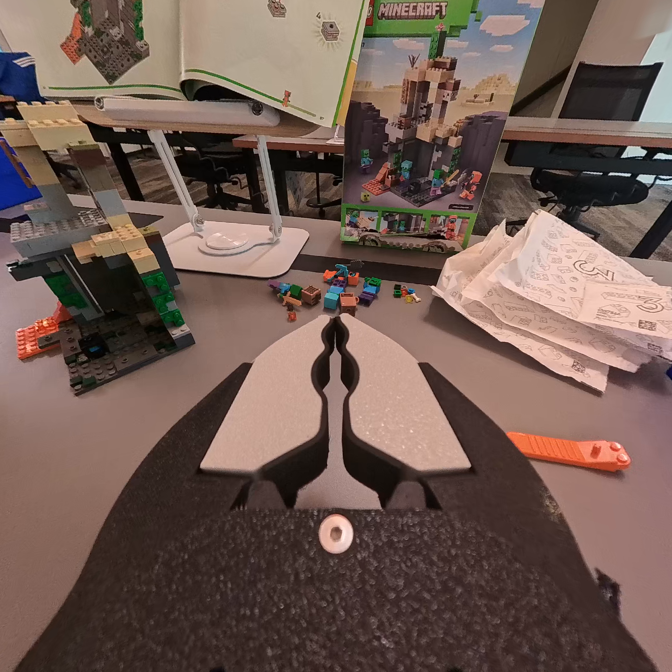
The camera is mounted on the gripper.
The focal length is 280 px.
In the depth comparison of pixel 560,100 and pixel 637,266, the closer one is pixel 637,266.
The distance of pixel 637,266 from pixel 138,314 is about 0.664 meters.
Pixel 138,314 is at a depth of 0.298 meters.
